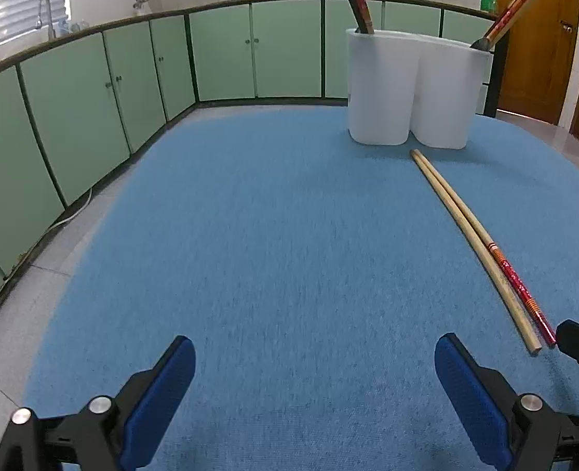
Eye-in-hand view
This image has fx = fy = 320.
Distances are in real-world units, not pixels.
pixel 399,52 → pixel 522,308 length ... 0.243 metres
depth to pixel 550,124 ... 2.000 metres
pixel 139,237 camera distance ... 0.230 metres
pixel 144,327 camera range ... 0.167 metres
pixel 524,91 camera depth ... 1.963 metres
